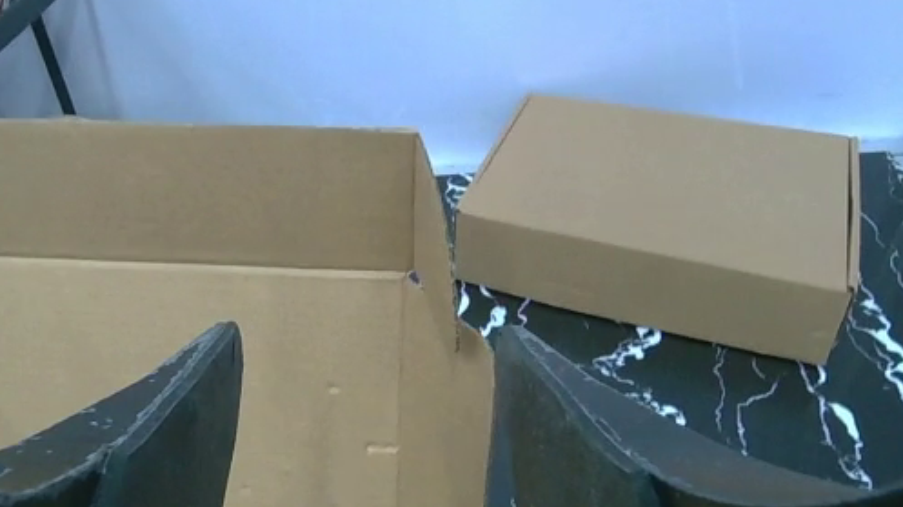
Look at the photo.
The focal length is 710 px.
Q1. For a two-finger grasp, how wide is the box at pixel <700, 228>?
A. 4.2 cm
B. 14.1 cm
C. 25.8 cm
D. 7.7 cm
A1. C

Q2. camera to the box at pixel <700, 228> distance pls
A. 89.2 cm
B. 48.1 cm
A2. B

